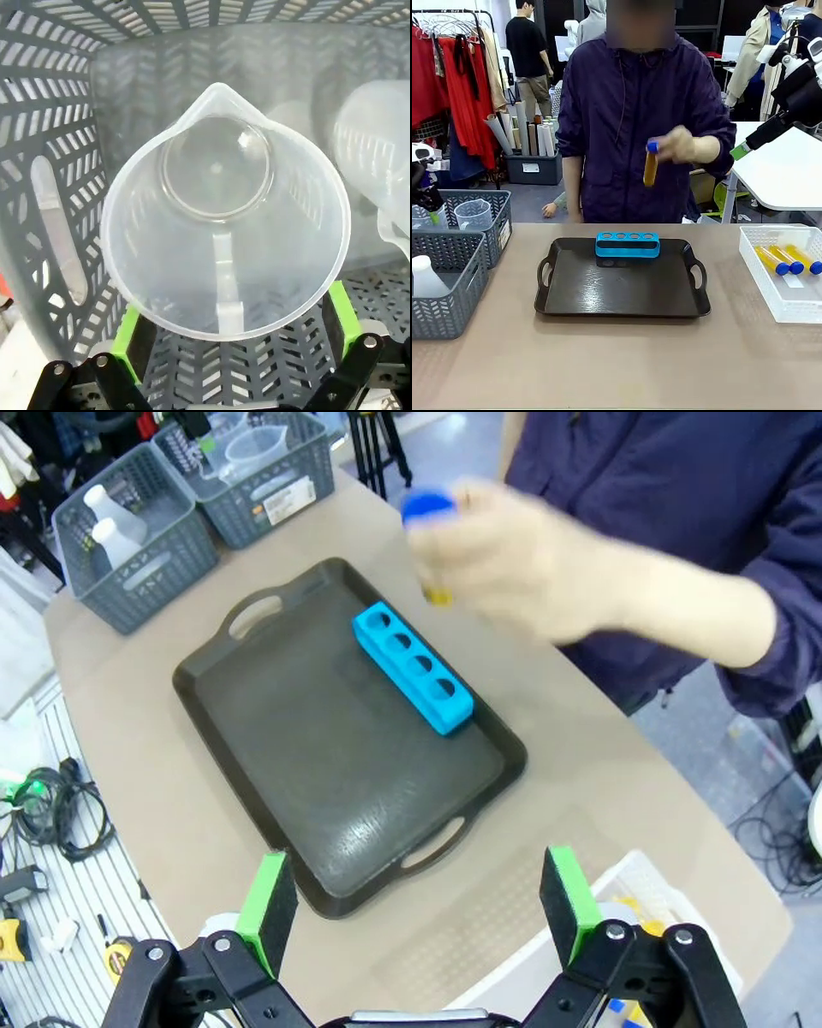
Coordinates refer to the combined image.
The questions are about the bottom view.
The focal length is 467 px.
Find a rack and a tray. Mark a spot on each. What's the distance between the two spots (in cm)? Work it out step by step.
Rack: at (411, 666), depth: about 50.7 cm
Tray: at (321, 759), depth: about 53.7 cm
Difference across the image: about 14.7 cm
Depth difference = 53.7 - 50.7 = 3.0 cm
Straight-line distance = sqrt(difference across the image^2 + depth difference^2) = sqrt(14.7^2 + 3.0^2) = 15.0 cm
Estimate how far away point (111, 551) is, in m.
0.569
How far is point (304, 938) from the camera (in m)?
0.472
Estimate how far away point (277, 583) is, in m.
0.638
